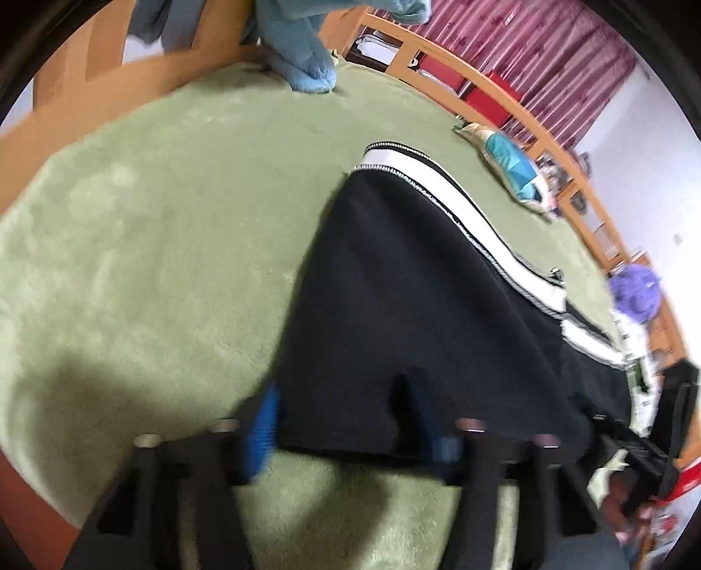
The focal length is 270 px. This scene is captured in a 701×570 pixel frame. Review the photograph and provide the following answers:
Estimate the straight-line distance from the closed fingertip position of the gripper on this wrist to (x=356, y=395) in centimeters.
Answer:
2.0

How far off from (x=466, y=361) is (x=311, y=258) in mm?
110

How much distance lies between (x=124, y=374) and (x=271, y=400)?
63 mm

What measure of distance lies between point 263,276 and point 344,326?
5.2cm

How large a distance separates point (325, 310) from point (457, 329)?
3.27 inches

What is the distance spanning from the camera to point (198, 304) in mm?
114

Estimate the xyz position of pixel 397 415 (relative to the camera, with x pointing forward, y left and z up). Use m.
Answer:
(0.111, -0.023, -0.048)

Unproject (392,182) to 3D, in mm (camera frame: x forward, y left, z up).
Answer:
(180, -34, 90)

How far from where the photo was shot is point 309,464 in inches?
3.91

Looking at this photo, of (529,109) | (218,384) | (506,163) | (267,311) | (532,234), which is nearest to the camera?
(218,384)

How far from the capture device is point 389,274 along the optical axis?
0.15 meters

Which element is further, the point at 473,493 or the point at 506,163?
the point at 506,163

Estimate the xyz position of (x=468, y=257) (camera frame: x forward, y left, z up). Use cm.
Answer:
(17.0, -8.4, 3.3)

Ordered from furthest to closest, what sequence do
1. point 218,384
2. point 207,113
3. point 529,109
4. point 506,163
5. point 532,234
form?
point 529,109 > point 506,163 > point 532,234 > point 207,113 > point 218,384

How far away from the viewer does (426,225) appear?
0.17 meters

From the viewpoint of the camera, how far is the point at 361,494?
101 millimetres

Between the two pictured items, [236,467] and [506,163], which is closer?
[236,467]

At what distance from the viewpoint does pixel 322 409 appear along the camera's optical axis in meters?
0.10

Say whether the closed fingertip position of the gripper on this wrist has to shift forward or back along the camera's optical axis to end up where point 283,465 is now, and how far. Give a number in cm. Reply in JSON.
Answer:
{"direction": "back", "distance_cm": 3.7}

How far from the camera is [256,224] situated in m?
0.16

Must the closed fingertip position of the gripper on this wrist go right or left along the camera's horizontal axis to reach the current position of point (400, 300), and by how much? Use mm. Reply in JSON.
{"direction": "right", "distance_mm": 30}

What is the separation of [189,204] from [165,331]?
0.09 metres

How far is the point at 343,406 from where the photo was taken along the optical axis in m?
0.11

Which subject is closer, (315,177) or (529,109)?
(315,177)

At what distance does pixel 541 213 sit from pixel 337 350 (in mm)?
869

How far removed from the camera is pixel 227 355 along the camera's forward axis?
10.9cm

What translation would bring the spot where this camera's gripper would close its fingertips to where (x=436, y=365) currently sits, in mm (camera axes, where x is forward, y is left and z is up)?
(8, -49, 2)
